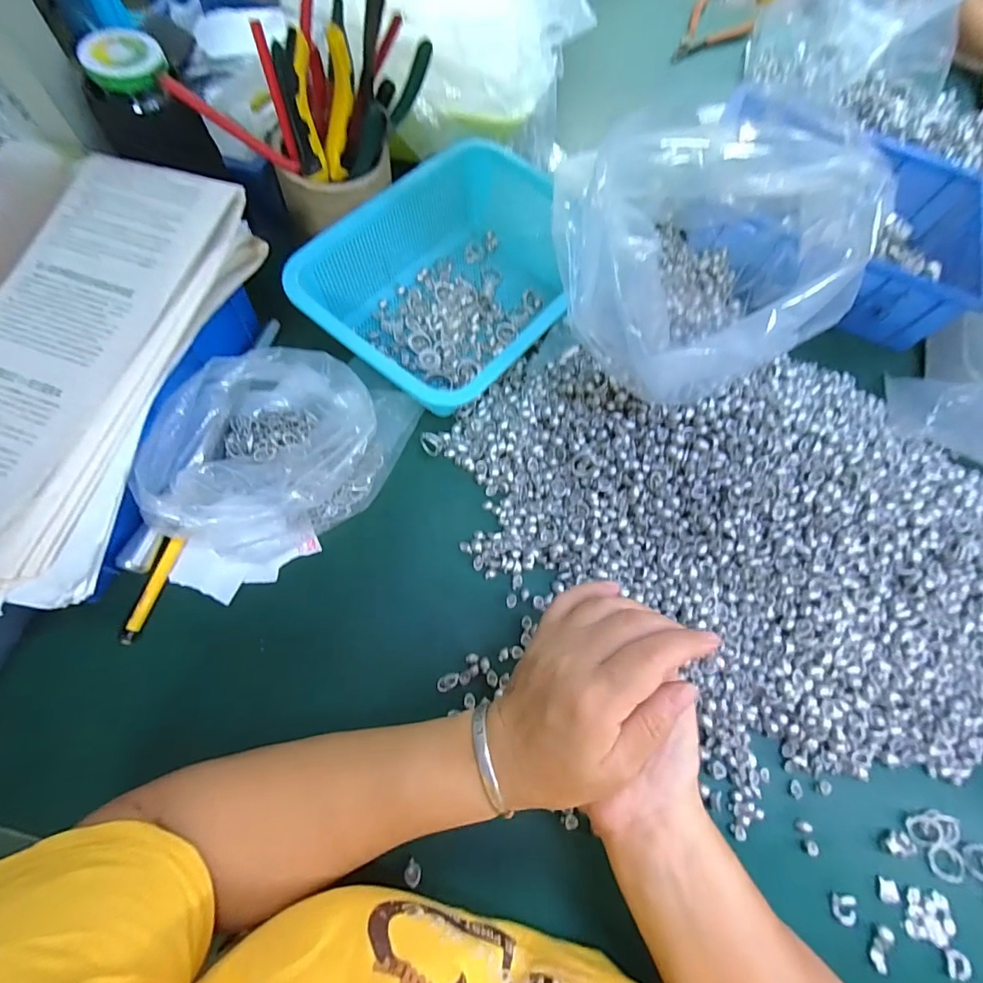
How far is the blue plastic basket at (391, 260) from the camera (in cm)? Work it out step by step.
Opposite edges: (355, 356), (544, 172)
Actual size ~ 24.2 cm
Size in pixels = sqrt((544 - 355)**2 + (356 - 172)**2) = 264 px
Focal length ~ 480 px
Depth = focal length * actual size / size in pixels = 480 * 24.2 / 264 = 44.0 cm
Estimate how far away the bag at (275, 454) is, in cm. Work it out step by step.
Opposite edges: (328, 353), (214, 552)
Actual size ~ 17.6 cm
Size in pixels = sqrt((328 - 214)**2 + (552 - 353)**2) = 229 px
Depth = focal length * actual size / size in pixels = 480 * 17.6 / 229 = 36.9 cm
